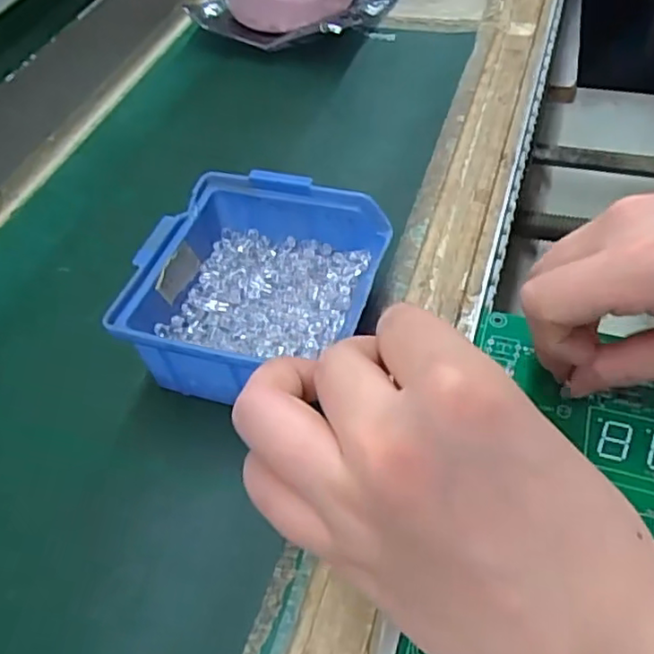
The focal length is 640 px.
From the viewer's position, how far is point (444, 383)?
0.483 feet

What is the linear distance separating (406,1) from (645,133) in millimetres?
251

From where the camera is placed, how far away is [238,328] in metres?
0.30

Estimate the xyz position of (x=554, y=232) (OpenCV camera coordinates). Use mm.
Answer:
(162, -67, 453)

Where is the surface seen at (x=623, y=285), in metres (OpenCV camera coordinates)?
(0.102, -0.014, 0.218)

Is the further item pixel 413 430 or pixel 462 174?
pixel 462 174

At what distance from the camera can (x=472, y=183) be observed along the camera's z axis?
1.191ft

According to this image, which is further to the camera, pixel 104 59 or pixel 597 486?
pixel 104 59

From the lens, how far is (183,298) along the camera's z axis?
30.4 cm

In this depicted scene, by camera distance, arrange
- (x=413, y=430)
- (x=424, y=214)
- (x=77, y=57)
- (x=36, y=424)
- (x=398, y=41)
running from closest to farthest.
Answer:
(x=413, y=430)
(x=36, y=424)
(x=424, y=214)
(x=77, y=57)
(x=398, y=41)

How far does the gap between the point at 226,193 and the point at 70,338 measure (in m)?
0.11

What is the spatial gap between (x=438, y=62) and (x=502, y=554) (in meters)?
0.39

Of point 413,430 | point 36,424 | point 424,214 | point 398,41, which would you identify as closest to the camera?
point 413,430

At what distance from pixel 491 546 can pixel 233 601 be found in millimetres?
121

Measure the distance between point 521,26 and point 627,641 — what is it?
1.453 feet

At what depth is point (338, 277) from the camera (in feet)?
0.99

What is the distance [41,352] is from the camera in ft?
1.05

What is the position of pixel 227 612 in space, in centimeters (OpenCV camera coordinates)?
(-3.5, 10.1, 22.6)

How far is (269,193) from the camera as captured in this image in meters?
0.30

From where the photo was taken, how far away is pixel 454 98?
417 mm

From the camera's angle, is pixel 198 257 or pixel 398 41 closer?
pixel 198 257

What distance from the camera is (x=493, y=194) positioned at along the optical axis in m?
0.36

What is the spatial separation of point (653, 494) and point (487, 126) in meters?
0.24
